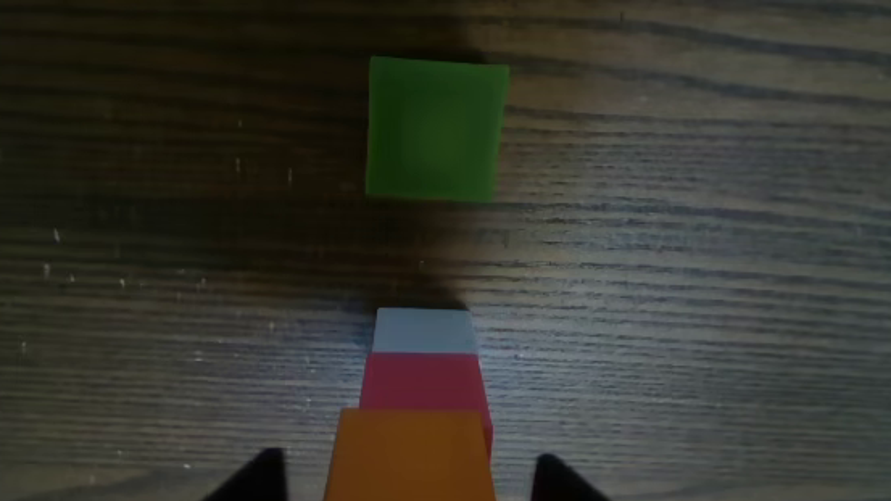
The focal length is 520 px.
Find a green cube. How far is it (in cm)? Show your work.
Pixel: (437, 99)
Edges: (431, 198), (440, 63)
Size in the image = √((440 - 431)² + (198 - 63)²) = 135 px
Physical size ≈ 2.5 cm
Distance = focal length · physical size / size in the image = 520 · 2.5 / 135 = 9.6 cm
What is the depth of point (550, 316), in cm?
14.4
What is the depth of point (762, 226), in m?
0.134
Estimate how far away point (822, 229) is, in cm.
13.4
